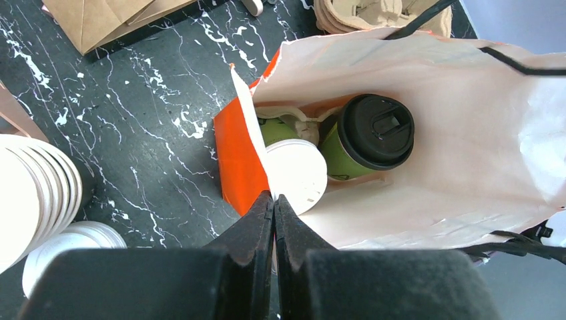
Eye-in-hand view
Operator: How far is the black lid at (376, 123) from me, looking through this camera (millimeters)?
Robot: 263
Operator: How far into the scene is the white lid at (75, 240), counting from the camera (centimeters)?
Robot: 29.6
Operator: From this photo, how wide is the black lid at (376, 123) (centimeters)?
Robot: 7.0
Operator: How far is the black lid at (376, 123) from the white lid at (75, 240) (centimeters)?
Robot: 32.3
